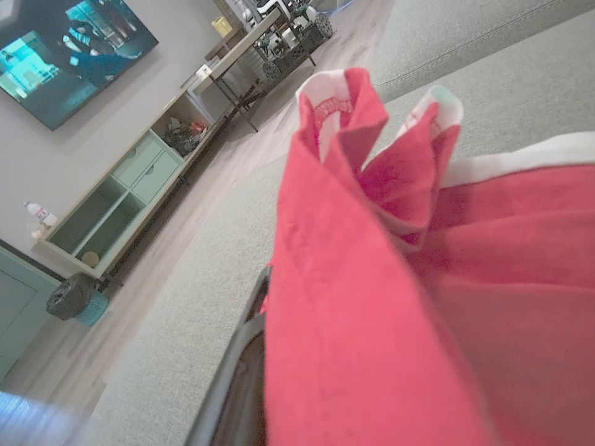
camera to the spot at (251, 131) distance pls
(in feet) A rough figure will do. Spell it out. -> eight feet
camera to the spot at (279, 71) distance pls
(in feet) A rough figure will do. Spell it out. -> nine feet
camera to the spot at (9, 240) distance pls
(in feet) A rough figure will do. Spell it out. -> six feet
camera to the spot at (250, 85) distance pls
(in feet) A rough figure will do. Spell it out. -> eleven feet
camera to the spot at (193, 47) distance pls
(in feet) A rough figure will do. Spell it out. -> ten feet
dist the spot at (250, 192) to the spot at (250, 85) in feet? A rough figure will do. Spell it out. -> eleven feet
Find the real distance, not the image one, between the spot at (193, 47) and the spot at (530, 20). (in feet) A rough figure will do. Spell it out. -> eleven feet
